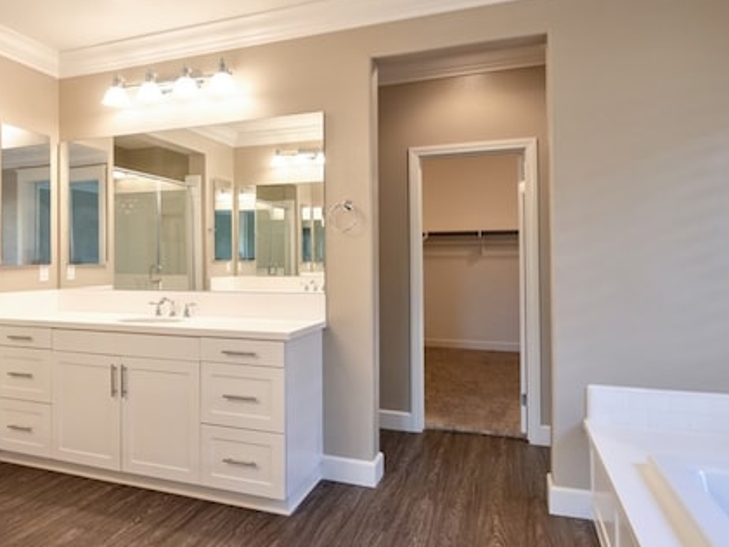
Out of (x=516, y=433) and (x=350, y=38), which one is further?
(x=516, y=433)

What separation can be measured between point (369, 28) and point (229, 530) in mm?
2561

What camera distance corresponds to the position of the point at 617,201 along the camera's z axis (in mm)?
2566

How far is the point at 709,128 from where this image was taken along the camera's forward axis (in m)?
2.48

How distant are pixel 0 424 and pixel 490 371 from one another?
4.45m

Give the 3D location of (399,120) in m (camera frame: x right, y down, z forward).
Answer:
(0.23, -1.08, 3.79)

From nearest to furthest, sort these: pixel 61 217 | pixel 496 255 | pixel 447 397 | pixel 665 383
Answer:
pixel 665 383 → pixel 61 217 → pixel 447 397 → pixel 496 255

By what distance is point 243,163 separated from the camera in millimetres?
3110

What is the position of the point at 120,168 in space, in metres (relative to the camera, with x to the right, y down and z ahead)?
(-1.59, -0.68, 3.29)

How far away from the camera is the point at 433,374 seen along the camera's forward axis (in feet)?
18.4

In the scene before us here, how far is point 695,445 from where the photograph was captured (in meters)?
2.32

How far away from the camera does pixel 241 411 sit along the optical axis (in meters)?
2.51

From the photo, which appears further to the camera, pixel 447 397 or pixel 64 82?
pixel 447 397

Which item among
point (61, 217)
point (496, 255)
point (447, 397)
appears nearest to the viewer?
point (61, 217)

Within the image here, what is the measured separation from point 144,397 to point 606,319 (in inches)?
88.2

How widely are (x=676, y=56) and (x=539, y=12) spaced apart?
614 mm

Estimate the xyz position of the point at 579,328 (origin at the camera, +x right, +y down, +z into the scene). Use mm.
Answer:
(967, 244, 2622)

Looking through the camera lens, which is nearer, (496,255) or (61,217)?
(61,217)

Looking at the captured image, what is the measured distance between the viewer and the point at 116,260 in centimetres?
332

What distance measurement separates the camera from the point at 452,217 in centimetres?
692

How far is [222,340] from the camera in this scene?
98.9 inches

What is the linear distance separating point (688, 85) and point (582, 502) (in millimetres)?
1918

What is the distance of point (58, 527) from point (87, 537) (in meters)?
0.19
